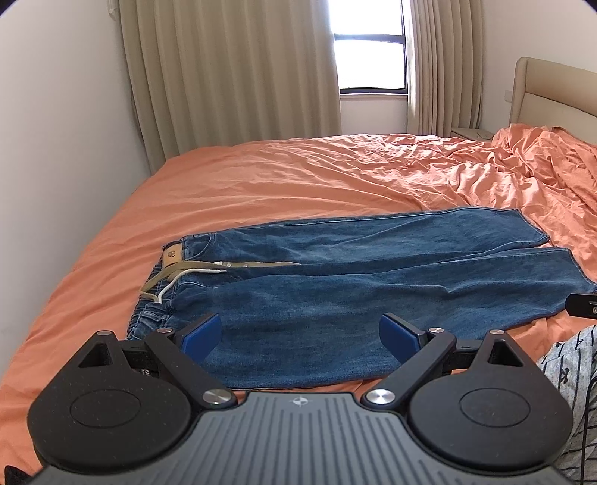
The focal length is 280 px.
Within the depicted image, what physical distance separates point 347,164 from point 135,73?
1595mm

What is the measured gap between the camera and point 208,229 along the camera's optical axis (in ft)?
2.062

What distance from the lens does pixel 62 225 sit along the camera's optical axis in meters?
0.908

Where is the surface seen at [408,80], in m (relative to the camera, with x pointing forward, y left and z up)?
(1.642, -0.800, 1.219)

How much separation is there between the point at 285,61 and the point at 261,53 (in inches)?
6.50

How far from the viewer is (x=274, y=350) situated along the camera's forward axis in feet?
1.147

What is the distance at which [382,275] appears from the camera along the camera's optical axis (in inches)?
18.39

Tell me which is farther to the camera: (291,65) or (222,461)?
(291,65)

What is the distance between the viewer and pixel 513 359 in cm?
6.9

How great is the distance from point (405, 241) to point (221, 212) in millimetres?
442

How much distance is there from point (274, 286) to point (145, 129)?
1.775m

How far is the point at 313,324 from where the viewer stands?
1.250 feet

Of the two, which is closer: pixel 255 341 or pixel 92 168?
pixel 255 341

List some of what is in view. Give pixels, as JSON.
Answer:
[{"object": "white wall", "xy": [56, 149]}]

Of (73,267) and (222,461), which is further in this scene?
(73,267)

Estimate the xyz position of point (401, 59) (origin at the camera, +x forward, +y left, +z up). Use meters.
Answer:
(1.688, -0.797, 1.463)

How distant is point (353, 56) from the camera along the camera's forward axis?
1672 mm

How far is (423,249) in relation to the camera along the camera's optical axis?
0.529m
